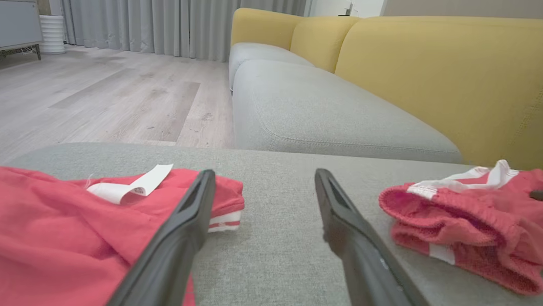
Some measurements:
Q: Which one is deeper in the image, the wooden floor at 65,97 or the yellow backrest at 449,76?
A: The wooden floor.
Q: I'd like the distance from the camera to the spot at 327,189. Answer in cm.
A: Roughly 9.5 centimeters.
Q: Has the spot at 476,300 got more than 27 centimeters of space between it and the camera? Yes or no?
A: No.
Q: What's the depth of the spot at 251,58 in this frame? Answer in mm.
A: Roughly 1528 millimeters.
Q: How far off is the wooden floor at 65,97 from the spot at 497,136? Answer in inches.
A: Roughly 78.5 inches.
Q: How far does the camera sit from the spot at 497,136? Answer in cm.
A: Roughly 62.7 centimeters.
